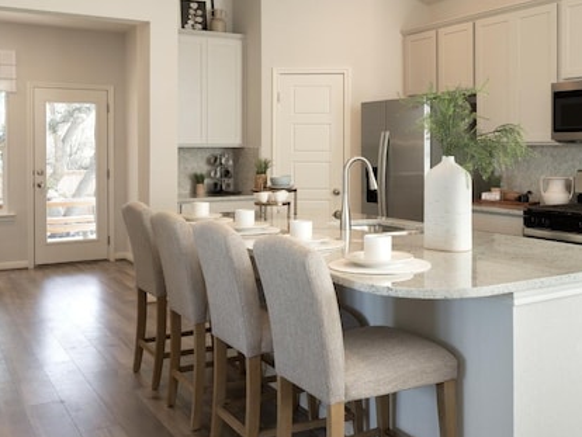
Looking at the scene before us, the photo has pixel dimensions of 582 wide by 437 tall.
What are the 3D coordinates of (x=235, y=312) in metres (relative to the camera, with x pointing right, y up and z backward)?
(-0.21, -0.36, -2.73)

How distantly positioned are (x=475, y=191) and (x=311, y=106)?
1599 millimetres

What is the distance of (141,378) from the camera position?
4.00 meters

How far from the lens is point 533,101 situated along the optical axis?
4929mm

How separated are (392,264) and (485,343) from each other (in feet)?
1.30

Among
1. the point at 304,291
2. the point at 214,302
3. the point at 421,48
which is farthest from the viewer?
the point at 421,48

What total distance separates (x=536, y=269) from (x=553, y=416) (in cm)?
48

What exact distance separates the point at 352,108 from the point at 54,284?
3242mm

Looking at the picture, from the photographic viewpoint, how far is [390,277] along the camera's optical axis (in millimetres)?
2172

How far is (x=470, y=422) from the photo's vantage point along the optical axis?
237 cm

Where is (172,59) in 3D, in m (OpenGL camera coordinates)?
(-0.96, 1.29, -5.77)

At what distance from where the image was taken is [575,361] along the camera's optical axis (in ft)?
7.53

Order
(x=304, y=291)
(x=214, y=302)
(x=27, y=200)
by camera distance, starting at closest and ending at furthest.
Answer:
(x=304, y=291)
(x=214, y=302)
(x=27, y=200)

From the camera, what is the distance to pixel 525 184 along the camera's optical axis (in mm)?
5488

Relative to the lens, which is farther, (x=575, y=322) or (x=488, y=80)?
(x=488, y=80)

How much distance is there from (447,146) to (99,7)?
3630mm

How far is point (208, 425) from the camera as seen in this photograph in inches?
131

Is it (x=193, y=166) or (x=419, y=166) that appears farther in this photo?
(x=193, y=166)

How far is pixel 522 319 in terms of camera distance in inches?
85.1

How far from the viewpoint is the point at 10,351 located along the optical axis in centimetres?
460

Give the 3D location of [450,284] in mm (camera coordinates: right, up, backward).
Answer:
(470, -194, -2052)

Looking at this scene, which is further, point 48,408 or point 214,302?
point 48,408

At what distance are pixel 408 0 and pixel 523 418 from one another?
192 inches
